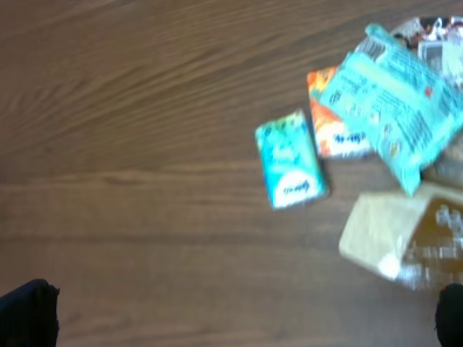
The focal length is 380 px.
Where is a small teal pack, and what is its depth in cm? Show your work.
Position in the image: (294, 177)
Endpoints: (275, 120), (300, 202)
Span in the image = √((300 − 275)² + (202 − 120)²) = 86 px
Actual span ≈ 7.5 cm
Depth = focal length × actual span / span in the image = 380 × 7.5 / 86 = 33.1 cm
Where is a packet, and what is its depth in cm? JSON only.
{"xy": [341, 144], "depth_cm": 31.8}
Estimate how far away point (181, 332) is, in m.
0.386
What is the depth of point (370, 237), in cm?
26.4
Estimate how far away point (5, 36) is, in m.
0.547
